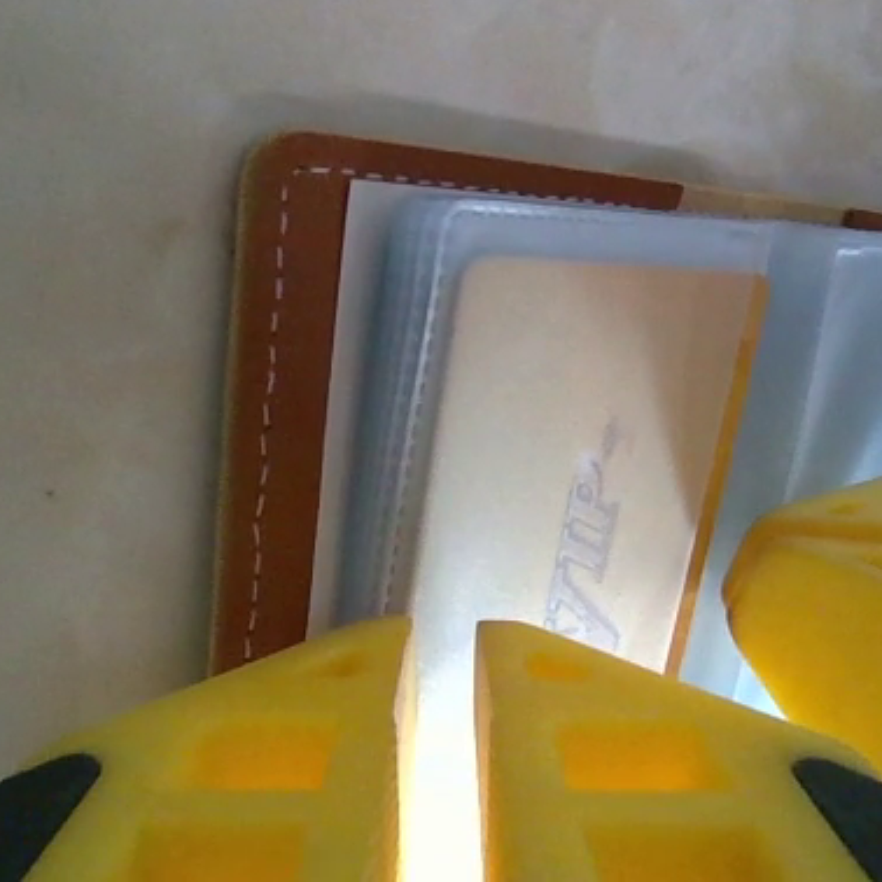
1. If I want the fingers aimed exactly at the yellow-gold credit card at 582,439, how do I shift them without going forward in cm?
Slide 1.5 cm right and 1.5 cm up.
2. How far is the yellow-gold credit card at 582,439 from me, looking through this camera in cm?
10.4 cm from the camera.
